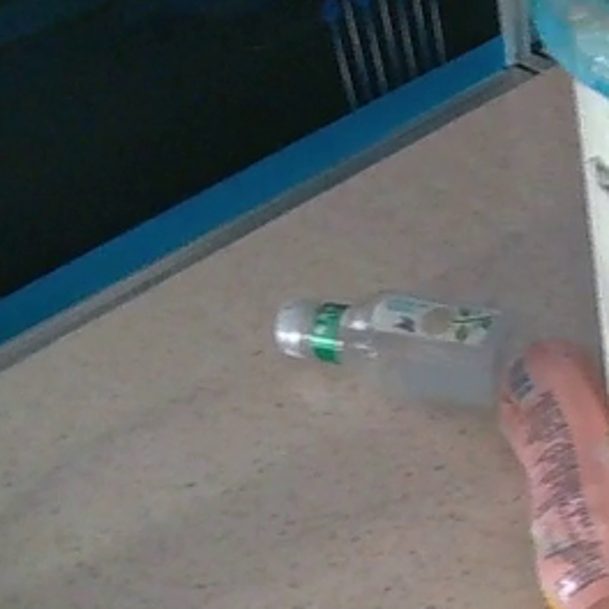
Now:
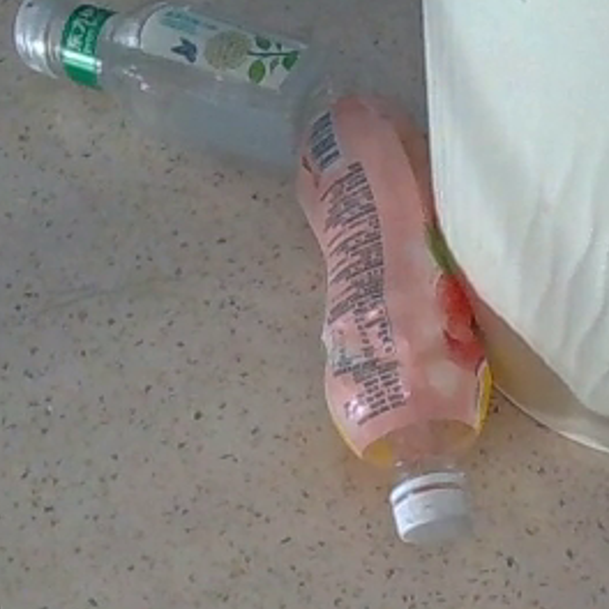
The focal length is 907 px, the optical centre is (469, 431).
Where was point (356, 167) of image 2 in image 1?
[548, 394]
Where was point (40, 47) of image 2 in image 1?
[295, 337]
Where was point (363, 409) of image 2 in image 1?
[572, 584]
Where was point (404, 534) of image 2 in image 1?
out of view
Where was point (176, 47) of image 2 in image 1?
[398, 323]
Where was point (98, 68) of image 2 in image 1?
[338, 346]
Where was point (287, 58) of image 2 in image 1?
[484, 321]
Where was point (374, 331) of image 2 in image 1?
[576, 519]
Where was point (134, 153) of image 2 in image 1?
[365, 408]
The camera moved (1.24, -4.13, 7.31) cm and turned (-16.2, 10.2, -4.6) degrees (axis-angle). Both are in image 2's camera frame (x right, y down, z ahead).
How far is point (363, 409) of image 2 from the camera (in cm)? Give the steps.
Same point in image 1: (572, 584)
Lens distortion: small
Without the rotation = (572, 584) rotated by (16.2, -10.2, 4.6) degrees = (407, 326)
Disparity in y = 326 - 409 = -83 px
Pixels from centre = 326 - 431 = -105 px
Depth = (focal length * move down - pixels from centre * move ahead) / disparity = (907 * (-4.13) - (-105) * 7.31) / (-83) = (-3745.91 - (-767.55)) / (-83) = -2978.36 / (-83) = 35.9 cm
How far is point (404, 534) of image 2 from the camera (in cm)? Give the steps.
Same point in image 1: out of view, so can't triangulate
Depth: about 35.3 cm
